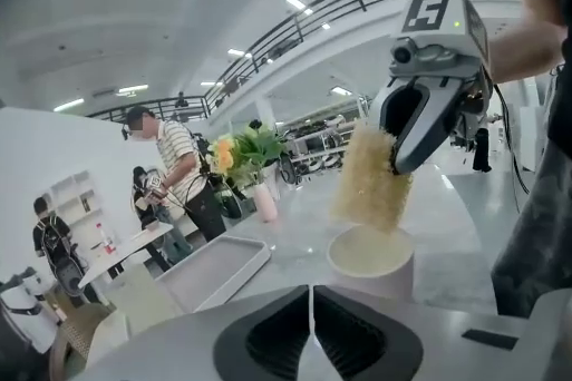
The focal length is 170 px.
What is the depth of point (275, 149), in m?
0.50
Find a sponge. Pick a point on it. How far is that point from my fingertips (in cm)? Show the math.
Where the fingertips would meet: pixel (320, 281), depth ≈ 11.0 cm
Sponge: pixel (370, 197), depth ≈ 14.0 cm
Forward = object depth - fingertip depth = 14.0 - 11.0 = 3.0 cm
Right of the fingertips ≈ 4.5 cm
Down from the fingertips ≈ -5.9 cm
Straight-line distance = sqrt(forward^2 + right^2 + down^2) = sqrt(3.0^2 + 4.5^2 + (-5.9)^2) = 8.0 cm
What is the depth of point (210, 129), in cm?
481.7
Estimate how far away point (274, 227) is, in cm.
49.0
